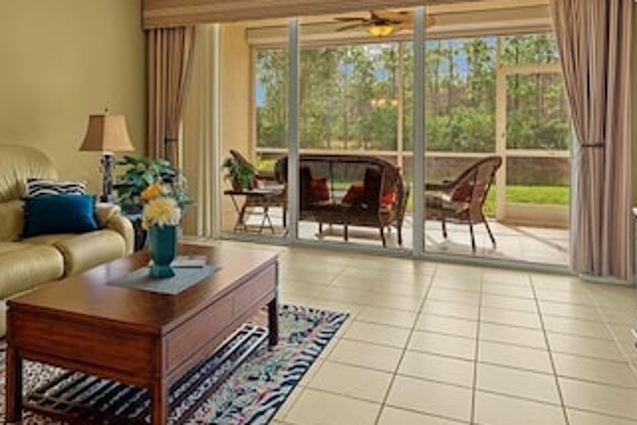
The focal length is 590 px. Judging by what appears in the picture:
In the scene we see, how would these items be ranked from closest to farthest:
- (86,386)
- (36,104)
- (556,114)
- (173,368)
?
(173,368)
(86,386)
(36,104)
(556,114)

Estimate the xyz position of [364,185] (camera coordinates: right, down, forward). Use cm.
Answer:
(39, -27, 578)

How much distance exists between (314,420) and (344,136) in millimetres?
3747

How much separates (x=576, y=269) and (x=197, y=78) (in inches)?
150

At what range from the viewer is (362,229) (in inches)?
244

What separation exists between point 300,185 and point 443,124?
1.47m

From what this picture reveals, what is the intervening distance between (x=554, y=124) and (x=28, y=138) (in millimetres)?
4427

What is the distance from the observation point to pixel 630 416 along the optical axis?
9.57 feet

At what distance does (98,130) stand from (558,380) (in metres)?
3.57

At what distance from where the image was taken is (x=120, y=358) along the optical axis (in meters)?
2.16

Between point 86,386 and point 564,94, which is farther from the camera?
point 564,94

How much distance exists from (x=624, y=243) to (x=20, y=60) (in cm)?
489

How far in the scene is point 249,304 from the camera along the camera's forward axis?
9.82ft

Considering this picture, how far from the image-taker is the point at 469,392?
9.86 ft

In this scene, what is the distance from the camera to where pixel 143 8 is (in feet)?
19.3

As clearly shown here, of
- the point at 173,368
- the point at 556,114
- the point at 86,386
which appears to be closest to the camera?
the point at 173,368

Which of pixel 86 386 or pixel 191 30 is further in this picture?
pixel 191 30

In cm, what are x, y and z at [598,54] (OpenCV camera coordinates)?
(209, -124, 496)

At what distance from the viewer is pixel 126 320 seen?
214 centimetres

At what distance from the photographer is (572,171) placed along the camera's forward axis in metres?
5.29

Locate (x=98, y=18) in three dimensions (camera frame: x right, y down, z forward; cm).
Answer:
(-208, -184, 518)

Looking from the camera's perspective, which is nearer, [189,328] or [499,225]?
[189,328]

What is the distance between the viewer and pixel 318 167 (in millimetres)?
5999
